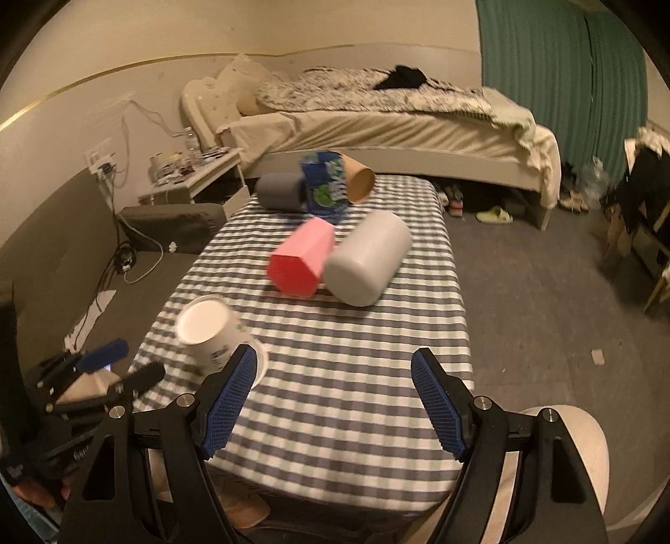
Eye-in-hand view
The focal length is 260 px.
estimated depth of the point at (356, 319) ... 274 millimetres
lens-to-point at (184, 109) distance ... 1030 millimetres
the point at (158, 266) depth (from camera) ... 739 millimetres
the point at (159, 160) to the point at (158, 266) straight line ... 603 millimetres
